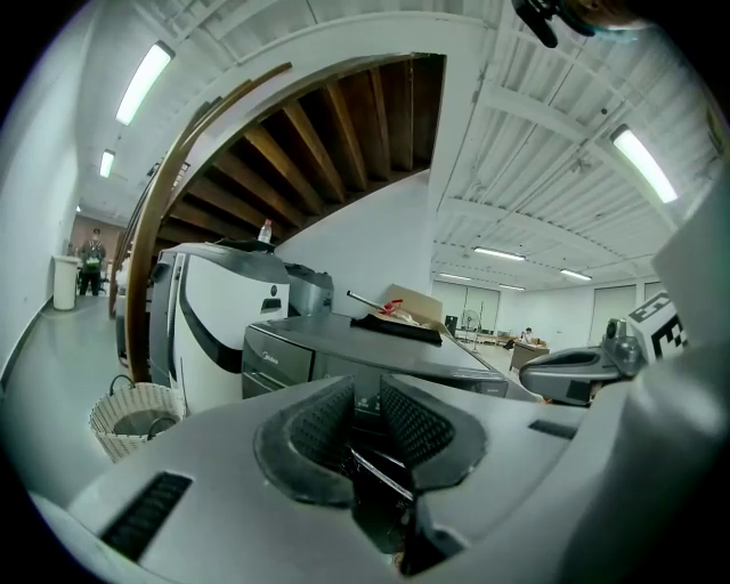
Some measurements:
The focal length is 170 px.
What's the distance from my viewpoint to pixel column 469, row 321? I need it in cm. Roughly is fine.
474 centimetres
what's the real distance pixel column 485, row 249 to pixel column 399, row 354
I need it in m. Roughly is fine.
4.06 metres
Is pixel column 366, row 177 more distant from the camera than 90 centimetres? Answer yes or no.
yes
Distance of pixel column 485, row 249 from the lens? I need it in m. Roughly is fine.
3.33 metres
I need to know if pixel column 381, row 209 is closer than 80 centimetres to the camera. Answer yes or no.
no
